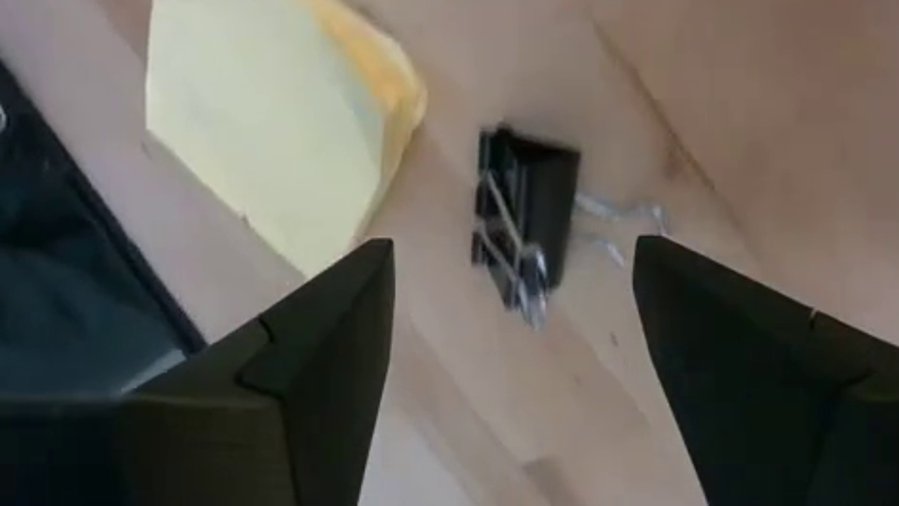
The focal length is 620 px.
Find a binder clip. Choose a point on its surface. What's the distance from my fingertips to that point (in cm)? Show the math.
Where the fingertips would meet: at (527, 271), depth ≈ 10.9 cm
Binder clip: at (523, 217), depth ≈ 12.2 cm
Ahead = object depth − fingertip depth = 12.2 − 10.9 = 1.3 cm
Right of the fingertips ≈ 0.0 cm
Down from the fingertips ≈ -0.8 cm
Total distance = √(ahead² + right² + down²) = √(1.3² + 0.0² + (-0.8)²) = 1.5 cm
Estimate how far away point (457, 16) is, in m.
0.126
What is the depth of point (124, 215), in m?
0.223
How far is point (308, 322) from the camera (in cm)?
7.2
